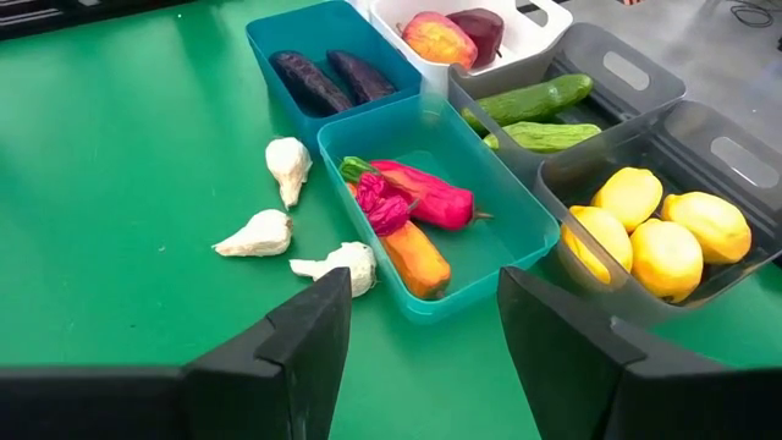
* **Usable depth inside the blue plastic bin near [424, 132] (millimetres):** 61
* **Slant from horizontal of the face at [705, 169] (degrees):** 73
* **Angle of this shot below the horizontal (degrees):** 54
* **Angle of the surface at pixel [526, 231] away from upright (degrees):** 5
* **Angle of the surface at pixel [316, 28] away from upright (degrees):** 10
